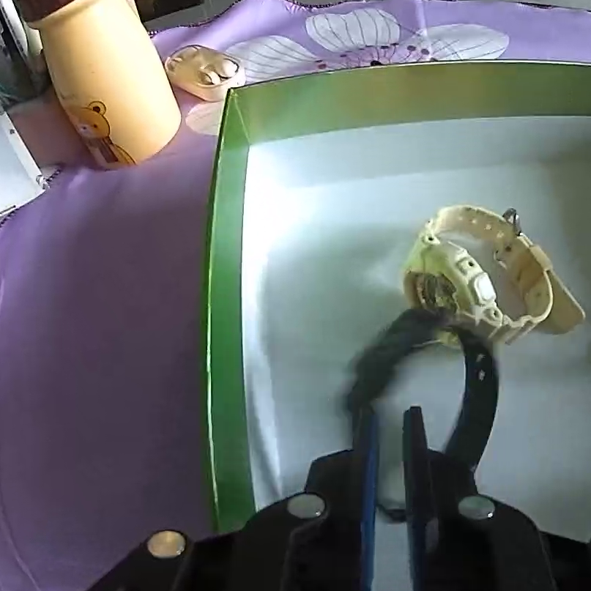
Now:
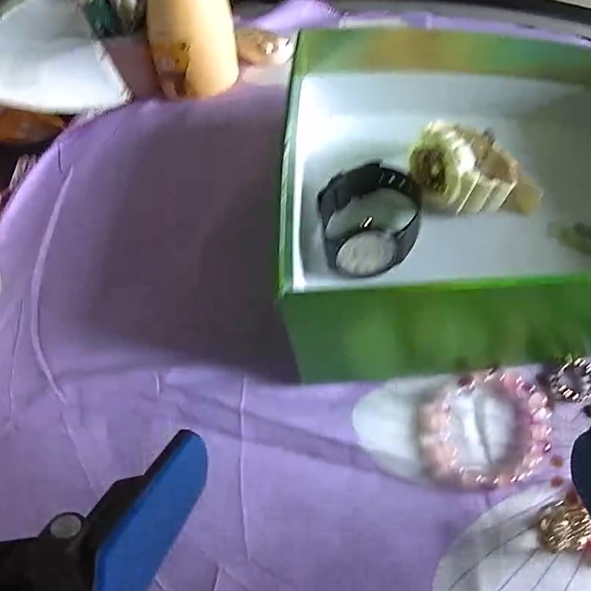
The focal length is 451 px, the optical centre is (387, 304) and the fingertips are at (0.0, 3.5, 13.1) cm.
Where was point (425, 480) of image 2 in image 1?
out of view
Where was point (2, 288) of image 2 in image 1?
out of view
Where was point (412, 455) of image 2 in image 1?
out of view
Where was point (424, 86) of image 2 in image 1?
[420, 138]
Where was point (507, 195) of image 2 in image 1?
[541, 321]
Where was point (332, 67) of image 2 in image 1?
[288, 130]
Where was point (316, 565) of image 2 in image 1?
out of view
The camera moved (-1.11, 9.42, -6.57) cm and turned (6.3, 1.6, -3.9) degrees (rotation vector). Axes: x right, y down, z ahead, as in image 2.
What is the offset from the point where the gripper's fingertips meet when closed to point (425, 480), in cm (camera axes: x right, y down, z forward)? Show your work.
Same point in image 1: out of view, so can't triangulate
Depth by eye ≈ 17.5 cm
Right of the camera ≈ 1.6 cm
Down from the camera ≈ 7.2 cm
Offset = (right, down, depth) − fingertips = (1.6, 7.2, 17.5) − (0.0, 3.5, 13.1) = (1.6, 3.7, 4.4) cm
Between the fingers? no
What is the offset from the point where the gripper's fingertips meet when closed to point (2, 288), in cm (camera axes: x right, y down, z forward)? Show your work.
Same point in image 1: out of view, so can't triangulate
Depth by eye ≈ 20.9 cm
Right of the camera ≈ -24.5 cm
Down from the camera ≈ -1.0 cm
Offset = (right, down, depth) − fingertips = (-24.5, -1.0, 20.9) − (0.0, 3.5, 13.1) = (-24.5, -4.5, 7.8) cm
Between the fingers? no
